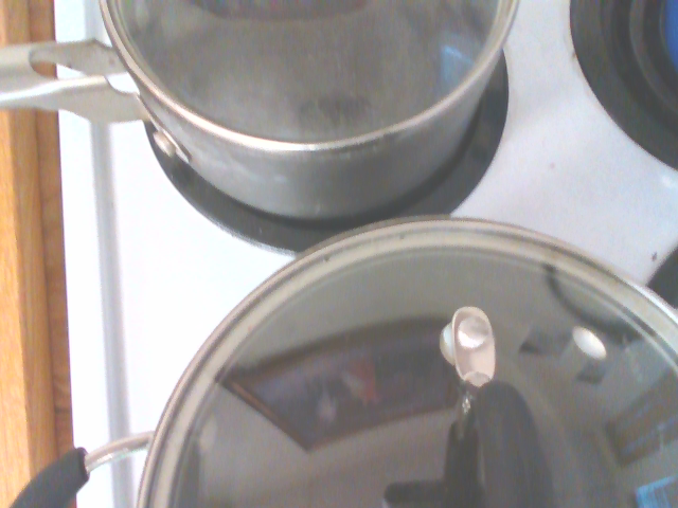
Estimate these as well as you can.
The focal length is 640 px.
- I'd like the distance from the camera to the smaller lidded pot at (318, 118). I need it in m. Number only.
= 0.25
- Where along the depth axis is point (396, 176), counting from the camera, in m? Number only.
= 0.28
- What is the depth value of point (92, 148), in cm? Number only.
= 33
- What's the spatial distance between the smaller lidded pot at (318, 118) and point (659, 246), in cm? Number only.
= 20
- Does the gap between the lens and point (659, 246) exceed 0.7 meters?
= no
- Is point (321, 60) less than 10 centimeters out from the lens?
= no
